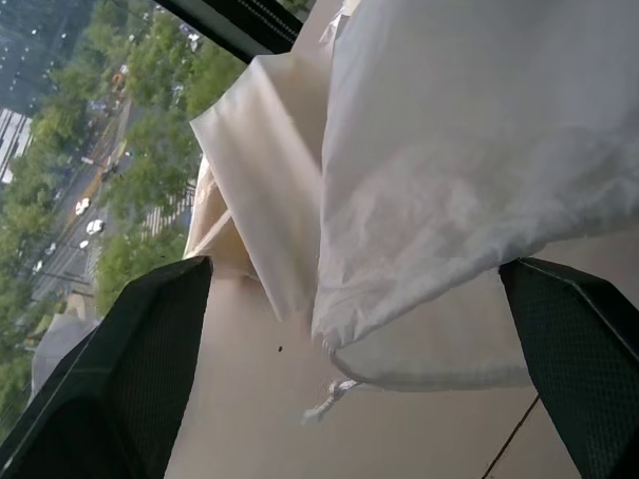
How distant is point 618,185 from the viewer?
0.081 metres

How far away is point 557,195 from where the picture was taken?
8.5 cm

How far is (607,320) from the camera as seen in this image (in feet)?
0.213

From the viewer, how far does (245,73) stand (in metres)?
0.291

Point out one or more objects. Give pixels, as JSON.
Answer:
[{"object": "bag", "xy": [475, 177]}]

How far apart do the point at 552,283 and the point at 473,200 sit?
2.7 cm

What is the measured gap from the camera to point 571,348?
0.235ft

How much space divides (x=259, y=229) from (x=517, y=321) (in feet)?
0.616

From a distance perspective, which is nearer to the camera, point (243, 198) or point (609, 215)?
point (609, 215)

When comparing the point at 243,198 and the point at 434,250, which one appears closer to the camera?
the point at 434,250

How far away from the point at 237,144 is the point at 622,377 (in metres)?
0.254

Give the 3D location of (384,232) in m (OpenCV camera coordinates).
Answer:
(0.019, -0.002, 0.118)

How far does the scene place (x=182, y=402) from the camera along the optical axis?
76mm

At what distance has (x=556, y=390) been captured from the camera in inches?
2.97

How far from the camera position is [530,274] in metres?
0.084

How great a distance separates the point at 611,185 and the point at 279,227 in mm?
193

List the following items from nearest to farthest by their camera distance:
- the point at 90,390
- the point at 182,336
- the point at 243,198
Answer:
1. the point at 90,390
2. the point at 182,336
3. the point at 243,198

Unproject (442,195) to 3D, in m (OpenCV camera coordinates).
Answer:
(0.032, -0.011, 0.107)
